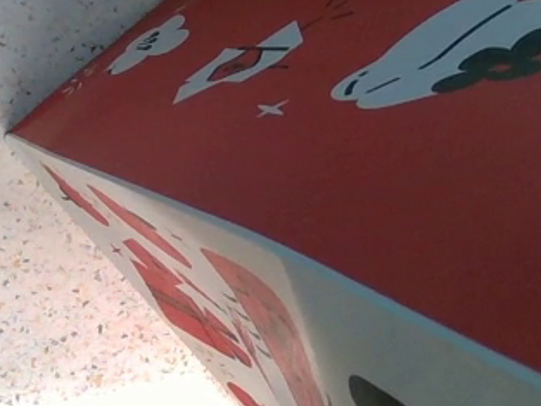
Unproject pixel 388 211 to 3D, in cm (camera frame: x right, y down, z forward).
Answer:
(1.4, 0.1, 8.2)

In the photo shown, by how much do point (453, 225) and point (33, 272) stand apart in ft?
0.809

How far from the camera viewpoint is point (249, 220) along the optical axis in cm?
9.8

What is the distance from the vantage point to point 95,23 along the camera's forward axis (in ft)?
0.944

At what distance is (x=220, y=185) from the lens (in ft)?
0.375

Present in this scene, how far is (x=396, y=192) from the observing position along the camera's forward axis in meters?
0.084

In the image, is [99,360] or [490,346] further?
[99,360]

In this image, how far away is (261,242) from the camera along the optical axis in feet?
0.302

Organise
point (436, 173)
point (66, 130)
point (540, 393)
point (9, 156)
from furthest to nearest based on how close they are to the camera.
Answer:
point (9, 156), point (66, 130), point (436, 173), point (540, 393)

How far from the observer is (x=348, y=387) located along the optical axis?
0.313ft

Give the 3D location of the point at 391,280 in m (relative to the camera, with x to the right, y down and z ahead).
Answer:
(0.012, 0.008, 0.072)

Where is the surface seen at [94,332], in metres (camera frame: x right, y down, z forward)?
(-0.081, 0.059, 0.304)

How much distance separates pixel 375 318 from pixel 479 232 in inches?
0.55

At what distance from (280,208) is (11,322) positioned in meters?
0.225

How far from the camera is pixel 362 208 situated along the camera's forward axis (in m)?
0.085

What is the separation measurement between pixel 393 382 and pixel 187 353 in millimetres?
263

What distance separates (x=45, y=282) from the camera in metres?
0.290

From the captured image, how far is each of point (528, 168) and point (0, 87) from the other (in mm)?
244

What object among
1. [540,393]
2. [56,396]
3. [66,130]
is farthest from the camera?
[56,396]

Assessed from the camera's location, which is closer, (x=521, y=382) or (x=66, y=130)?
(x=521, y=382)

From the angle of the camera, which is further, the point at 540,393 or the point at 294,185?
the point at 294,185

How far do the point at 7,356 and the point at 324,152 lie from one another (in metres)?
0.232

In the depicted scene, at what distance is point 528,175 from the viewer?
7.4cm
